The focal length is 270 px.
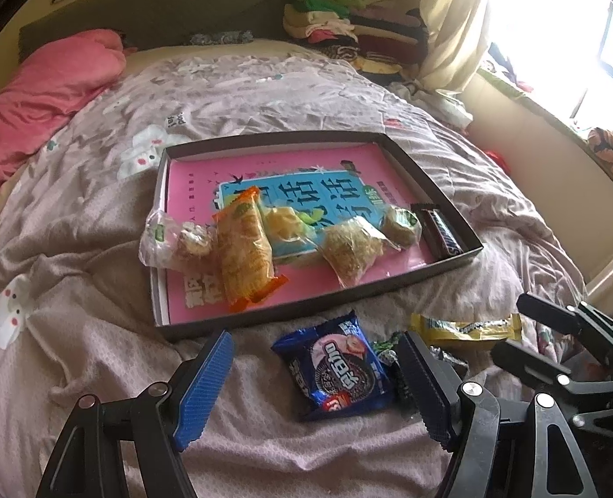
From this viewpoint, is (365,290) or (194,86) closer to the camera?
(365,290)

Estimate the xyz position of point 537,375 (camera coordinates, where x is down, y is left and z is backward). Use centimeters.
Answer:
(6.5, -12.1, -9.2)

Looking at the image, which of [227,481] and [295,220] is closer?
[227,481]

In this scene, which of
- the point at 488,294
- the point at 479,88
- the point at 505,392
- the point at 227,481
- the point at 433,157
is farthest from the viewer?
the point at 479,88

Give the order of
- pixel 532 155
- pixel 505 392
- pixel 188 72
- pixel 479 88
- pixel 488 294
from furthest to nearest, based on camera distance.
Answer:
pixel 479 88 → pixel 532 155 → pixel 188 72 → pixel 488 294 → pixel 505 392

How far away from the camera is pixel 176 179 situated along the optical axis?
0.28 meters

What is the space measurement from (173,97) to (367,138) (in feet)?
1.37

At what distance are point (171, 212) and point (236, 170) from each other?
96mm

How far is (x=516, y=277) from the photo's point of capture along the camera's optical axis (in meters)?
0.26

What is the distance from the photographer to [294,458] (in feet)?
0.41

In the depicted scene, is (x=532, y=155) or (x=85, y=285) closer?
(x=85, y=285)

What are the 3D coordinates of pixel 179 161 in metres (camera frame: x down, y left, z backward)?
(-0.106, 0.154, -0.293)

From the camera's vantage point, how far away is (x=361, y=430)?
0.15m

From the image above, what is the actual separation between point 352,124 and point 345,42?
136.2 centimetres

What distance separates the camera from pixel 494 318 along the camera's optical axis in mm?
223

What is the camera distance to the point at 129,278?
0.20 m

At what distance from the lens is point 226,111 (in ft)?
1.43

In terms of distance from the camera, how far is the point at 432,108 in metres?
1.24

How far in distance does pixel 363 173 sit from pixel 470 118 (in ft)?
4.61

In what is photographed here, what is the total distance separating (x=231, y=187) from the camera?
0.29 metres

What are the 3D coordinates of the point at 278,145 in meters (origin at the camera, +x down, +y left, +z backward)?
(-0.135, 0.036, -0.334)

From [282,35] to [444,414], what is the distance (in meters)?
2.12

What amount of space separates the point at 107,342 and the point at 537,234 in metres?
0.57
